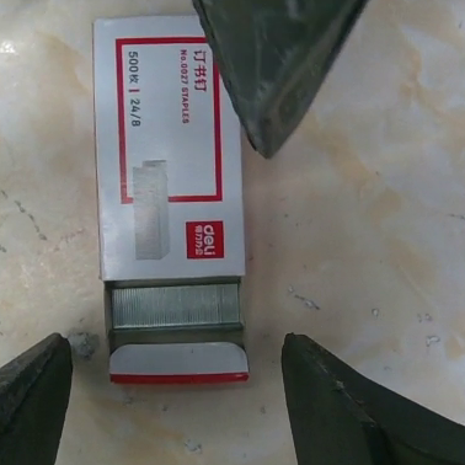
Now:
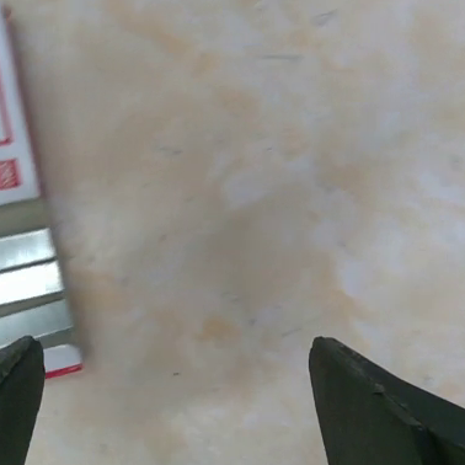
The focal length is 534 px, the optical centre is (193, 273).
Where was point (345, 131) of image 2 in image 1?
out of view
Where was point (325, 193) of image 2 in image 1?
out of view
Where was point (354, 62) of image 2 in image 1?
out of view
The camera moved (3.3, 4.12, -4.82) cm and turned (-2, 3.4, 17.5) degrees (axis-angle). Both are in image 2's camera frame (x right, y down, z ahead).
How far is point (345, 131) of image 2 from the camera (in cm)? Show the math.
Match in image 1: out of view, so can't triangulate
Estimated depth ≈ 21.1 cm
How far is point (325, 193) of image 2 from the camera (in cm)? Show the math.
Match in image 1: out of view, so can't triangulate
Estimated depth ≈ 21.1 cm
